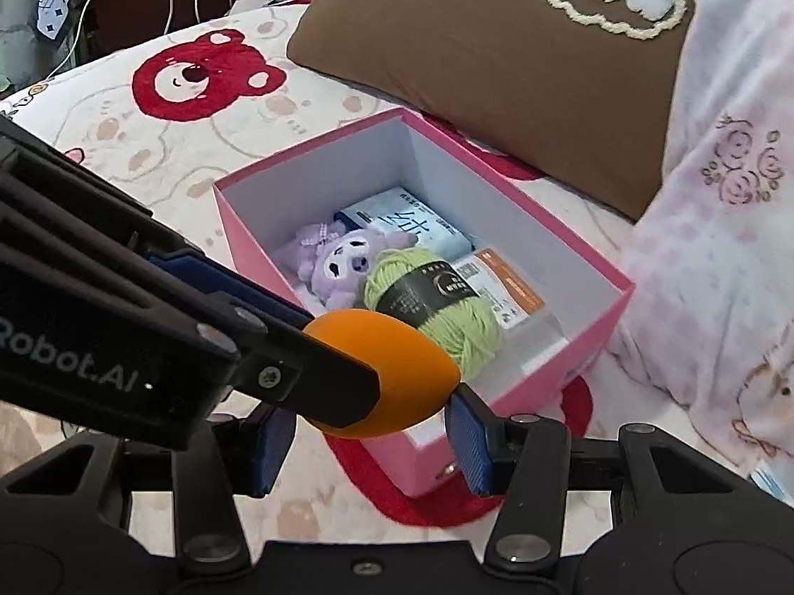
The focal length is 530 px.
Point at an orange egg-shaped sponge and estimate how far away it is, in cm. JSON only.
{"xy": [419, 375], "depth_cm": 13.8}
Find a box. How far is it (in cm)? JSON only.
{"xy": [301, 184], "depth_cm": 48.7}
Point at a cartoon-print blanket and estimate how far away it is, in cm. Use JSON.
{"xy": [780, 261], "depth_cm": 31.5}
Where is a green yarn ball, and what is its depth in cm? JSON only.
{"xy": [466, 328], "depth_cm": 37.4}
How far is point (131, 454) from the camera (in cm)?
8.5
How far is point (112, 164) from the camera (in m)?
0.60
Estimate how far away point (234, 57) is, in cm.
75.5
